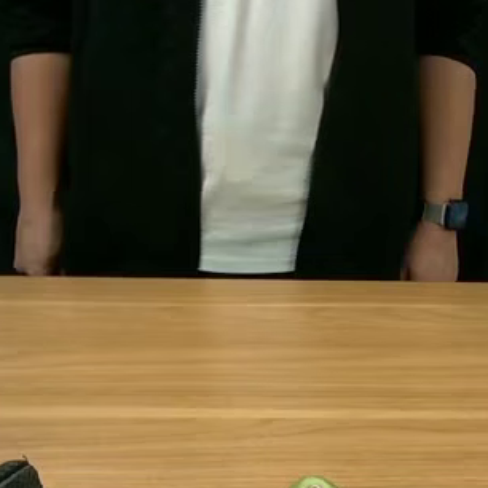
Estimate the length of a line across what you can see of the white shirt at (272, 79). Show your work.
True span ≈ 13.2 cm
Endpoints: (198, 78), (326, 80)
Span in pixels = √((326 - 198)² + (80 - 78)²) = 128 px
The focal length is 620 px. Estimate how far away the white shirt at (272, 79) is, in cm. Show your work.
Distance = focal length · true span / span in pixels = 620 · 13.2 / 128 = 63.9 cm
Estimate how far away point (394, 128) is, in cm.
68.4
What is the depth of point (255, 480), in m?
0.37
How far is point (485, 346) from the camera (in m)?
0.52
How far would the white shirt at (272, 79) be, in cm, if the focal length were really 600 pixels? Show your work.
Distance = focal length · true span / span in pixels = 600 · 13.2 / 128 = 61.9 cm
